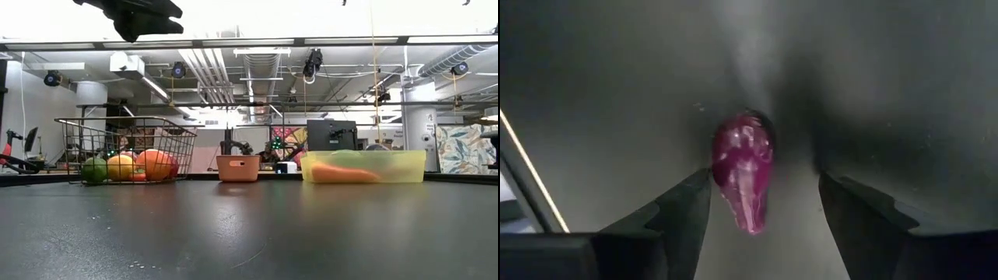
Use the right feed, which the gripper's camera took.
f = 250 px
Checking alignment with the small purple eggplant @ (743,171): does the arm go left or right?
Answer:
Left
